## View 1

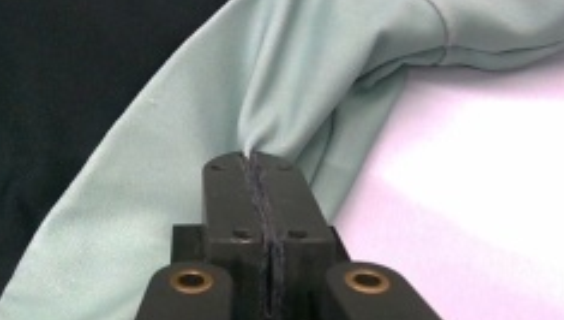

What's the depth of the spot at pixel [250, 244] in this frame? The camera is 0.078m from the spot at pixel [250, 244].
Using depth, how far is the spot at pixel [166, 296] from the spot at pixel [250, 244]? Close to 0.017m.
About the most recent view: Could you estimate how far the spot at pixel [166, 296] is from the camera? Roughly 0.066m from the viewpoint.
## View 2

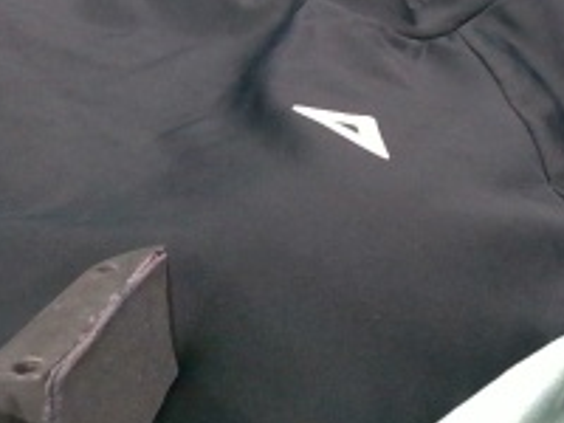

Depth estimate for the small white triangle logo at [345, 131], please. Somewhere near 0.145m.
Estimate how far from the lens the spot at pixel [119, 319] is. It's about 0.077m away.
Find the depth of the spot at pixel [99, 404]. Roughly 0.071m.
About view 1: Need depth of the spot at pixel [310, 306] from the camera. Depth: 0.079m.
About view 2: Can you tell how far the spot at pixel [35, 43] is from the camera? Roughly 0.194m.
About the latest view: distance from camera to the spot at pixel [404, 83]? Estimated at 0.186m.
